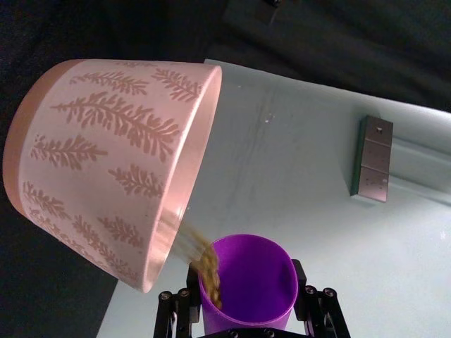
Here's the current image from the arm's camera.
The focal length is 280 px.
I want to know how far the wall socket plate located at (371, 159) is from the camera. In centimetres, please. It's about 80.0 cm away.
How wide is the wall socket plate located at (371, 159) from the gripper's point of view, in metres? Somewhere near 0.094 m.
